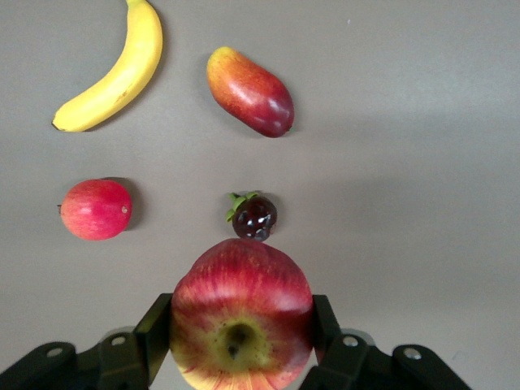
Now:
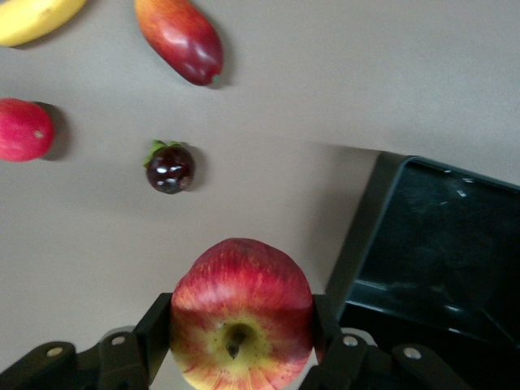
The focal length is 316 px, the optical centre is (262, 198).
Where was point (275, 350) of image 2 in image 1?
moved
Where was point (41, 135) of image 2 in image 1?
[126, 209]
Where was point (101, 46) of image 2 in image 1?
[168, 115]
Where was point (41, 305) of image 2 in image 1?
hidden
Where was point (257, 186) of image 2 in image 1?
[332, 219]
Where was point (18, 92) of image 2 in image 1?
[90, 171]
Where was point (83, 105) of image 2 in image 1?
[155, 172]
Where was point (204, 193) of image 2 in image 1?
[282, 235]
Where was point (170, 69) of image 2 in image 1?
[237, 125]
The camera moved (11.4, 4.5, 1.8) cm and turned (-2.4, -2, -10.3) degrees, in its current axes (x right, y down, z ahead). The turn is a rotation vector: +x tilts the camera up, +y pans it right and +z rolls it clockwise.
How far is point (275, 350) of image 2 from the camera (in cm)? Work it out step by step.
Same point in image 1: it moved, so can't triangulate
Depth by eye ≈ 13.0 cm
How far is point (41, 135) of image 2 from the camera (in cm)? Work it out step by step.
Same point in image 1: (126, 209)
Lens distortion: small
Without the rotation = (126, 209) rotated by (2.4, 2, 10.3) degrees = (140, 173)
Shift in x = 140 - 41 = 99 px
Pixels from centre = 140 - 262 = -122 px
Depth = (focal length · move right - pixels from centre · move ahead) / shift = (316 · 11.4 - (-122) · 1.8) / 99 = (3602.4 - (-219.6)) / 99 = 3822 / 99 = 38.6 cm
